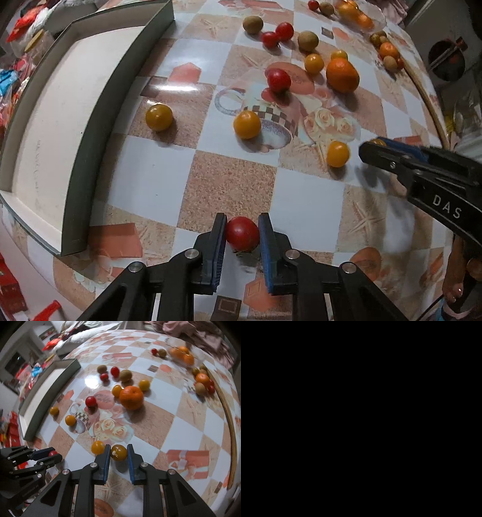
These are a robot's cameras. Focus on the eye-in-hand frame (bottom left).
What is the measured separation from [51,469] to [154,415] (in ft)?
0.768

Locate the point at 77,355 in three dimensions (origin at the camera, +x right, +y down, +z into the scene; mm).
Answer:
(-173, -291, 286)

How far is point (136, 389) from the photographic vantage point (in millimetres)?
130

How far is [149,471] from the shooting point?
0.064 meters

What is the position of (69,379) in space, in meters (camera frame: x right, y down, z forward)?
(-0.146, -0.132, 0.227)

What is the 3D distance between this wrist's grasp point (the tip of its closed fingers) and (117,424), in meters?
0.041

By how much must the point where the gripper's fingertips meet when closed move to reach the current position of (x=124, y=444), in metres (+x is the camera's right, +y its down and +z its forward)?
(0.008, -0.006, 0.008)

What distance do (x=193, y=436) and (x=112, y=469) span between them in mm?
142

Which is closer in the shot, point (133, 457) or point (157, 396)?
point (133, 457)

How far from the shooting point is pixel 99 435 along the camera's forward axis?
0.151 meters

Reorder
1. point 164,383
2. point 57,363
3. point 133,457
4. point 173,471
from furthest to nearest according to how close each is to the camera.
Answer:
1. point 57,363
2. point 164,383
3. point 133,457
4. point 173,471

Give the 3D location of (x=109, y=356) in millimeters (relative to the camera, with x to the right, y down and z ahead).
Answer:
(-28, -205, 226)

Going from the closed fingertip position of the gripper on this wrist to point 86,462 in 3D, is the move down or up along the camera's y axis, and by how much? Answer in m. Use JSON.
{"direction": "down", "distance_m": 0.028}

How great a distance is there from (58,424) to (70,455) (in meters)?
0.081

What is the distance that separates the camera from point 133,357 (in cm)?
20.2

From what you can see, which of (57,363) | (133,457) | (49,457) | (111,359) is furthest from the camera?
(57,363)

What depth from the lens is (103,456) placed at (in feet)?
0.293

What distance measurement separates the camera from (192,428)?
0.393 ft

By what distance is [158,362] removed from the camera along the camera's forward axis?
0.591 feet

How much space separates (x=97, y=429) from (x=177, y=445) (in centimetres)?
13.4

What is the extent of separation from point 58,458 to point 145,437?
0.513 feet

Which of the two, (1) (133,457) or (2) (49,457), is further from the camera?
(2) (49,457)

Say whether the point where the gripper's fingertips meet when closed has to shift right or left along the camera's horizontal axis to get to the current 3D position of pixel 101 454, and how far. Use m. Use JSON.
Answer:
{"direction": "left", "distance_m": 0.019}

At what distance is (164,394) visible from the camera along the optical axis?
0.150 m

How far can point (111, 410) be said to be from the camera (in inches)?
6.34
